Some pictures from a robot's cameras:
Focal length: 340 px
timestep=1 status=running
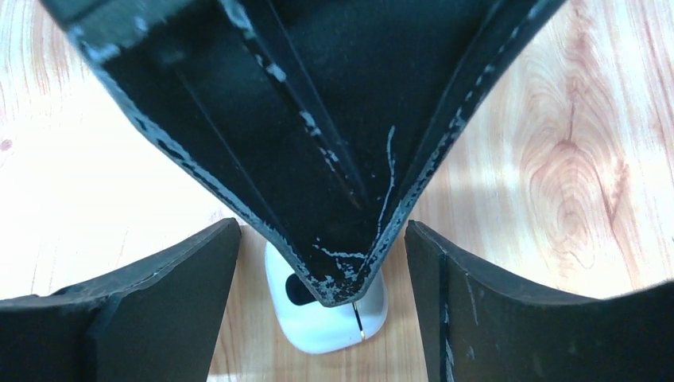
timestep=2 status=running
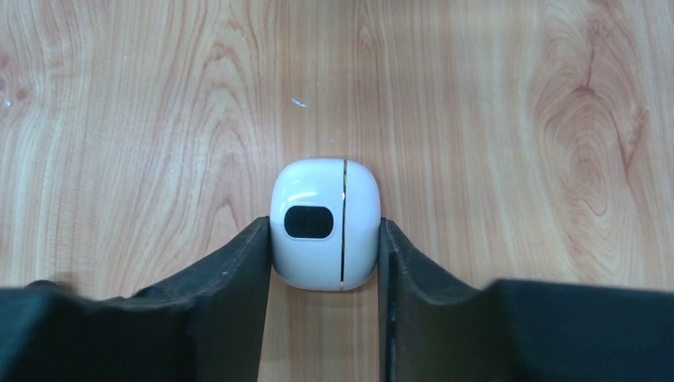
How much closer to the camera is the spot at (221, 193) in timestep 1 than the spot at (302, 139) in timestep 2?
8.9 cm
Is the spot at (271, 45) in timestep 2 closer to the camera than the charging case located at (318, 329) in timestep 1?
no
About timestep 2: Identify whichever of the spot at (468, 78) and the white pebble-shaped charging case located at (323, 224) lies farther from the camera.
the spot at (468, 78)
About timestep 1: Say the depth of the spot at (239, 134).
6.3 cm
